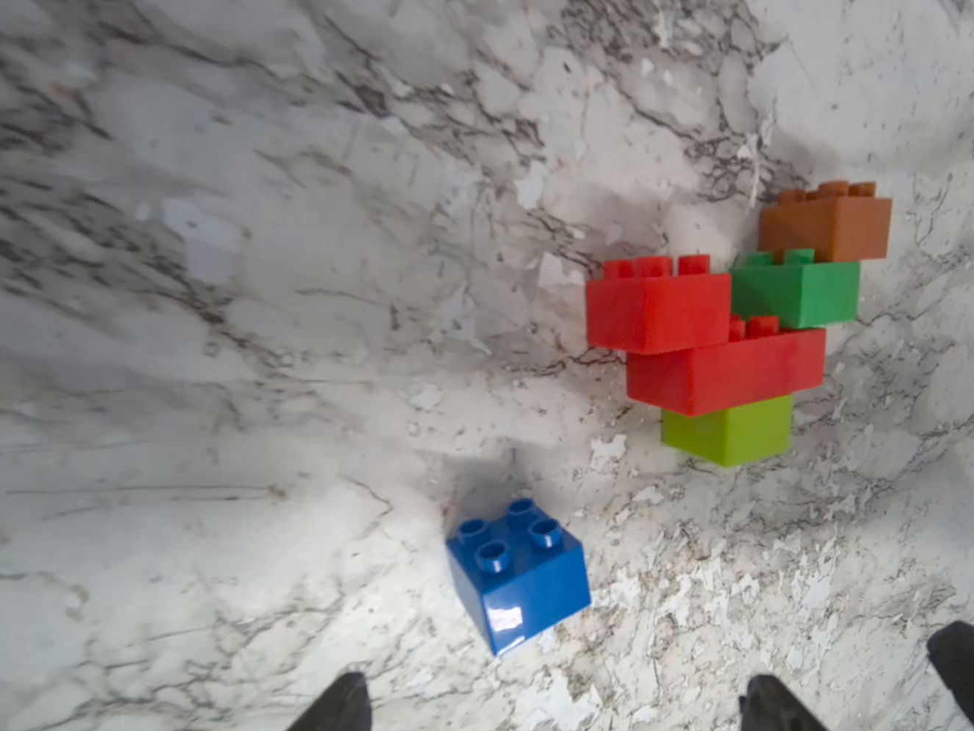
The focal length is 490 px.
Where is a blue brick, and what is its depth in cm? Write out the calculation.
Position in the image: (514, 557)
Endpoints: (493, 520), (551, 626)
Apparent span = √((551 − 493)² + (626 − 520)²) = 121 px
Physical span ≈ 3.3 cm
Distance = focal length × physical span / apparent span = 490 × 3.3 / 121 = 13.4 cm
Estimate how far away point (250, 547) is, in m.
0.126
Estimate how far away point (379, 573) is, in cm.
14.4
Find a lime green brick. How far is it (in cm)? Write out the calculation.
Position in the image: (739, 434)
Endpoints: (664, 442), (791, 427)
Apparent span = √((791 − 664)² + (442 − 427)²) = 128 px
Physical span ≈ 4.3 cm
Distance = focal length × physical span / apparent span = 490 × 4.3 / 128 = 16.5 cm
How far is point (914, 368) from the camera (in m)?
0.265
